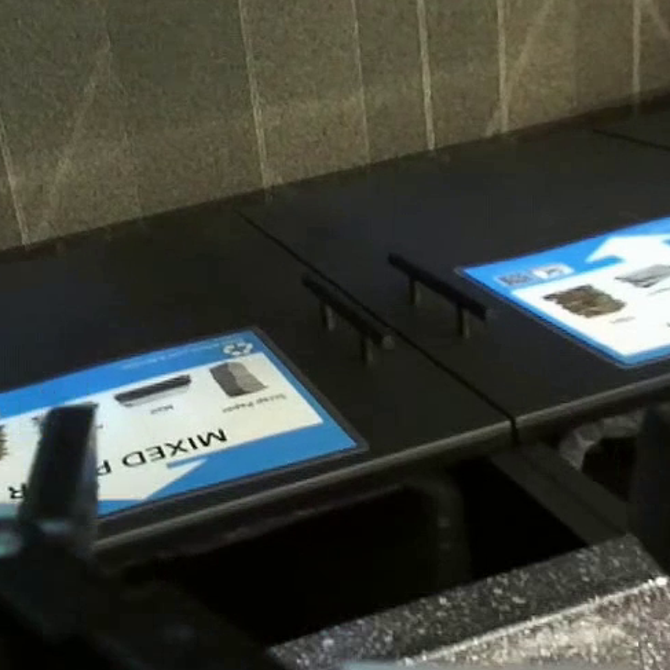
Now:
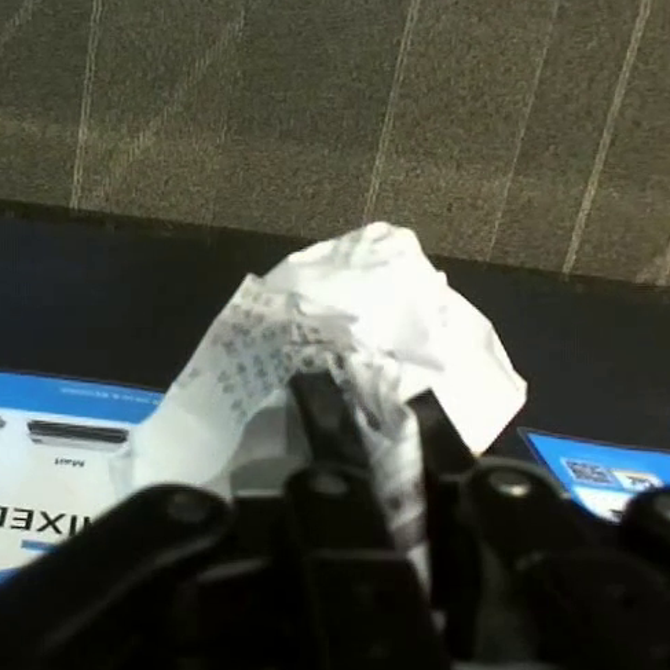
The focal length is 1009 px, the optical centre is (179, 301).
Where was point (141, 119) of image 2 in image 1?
[55, 151]
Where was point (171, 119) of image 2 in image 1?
[80, 142]
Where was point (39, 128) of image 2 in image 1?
out of view
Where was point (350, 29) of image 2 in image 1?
[196, 19]
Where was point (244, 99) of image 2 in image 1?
[133, 105]
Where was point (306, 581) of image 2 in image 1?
on the gripper
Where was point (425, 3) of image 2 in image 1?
out of view
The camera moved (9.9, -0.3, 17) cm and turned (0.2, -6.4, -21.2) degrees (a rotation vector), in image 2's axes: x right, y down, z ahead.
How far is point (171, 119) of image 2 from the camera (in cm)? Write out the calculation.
In image 1: (80, 142)
Lens distortion: small
With the camera's turn undone = (80, 142) rotated by (-0.2, 6.4, 21.2) degrees = (254, 141)
Shift in x = 254 − 171 = 83 px
Pixels from centre = 254 − 179 = 75 px
Depth = (focal length × move right − pixels from centre × move ahead) ÷ shift = (1009 × 9.9 − 75 × 17) ÷ 83 = (9989.1 − 1275) ÷ 83 = 8714.1 ÷ 83 = 105.0 cm
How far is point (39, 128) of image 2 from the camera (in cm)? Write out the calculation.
In image 1: out of view, so can't triangulate
Depth by eye ≈ 104.5 cm
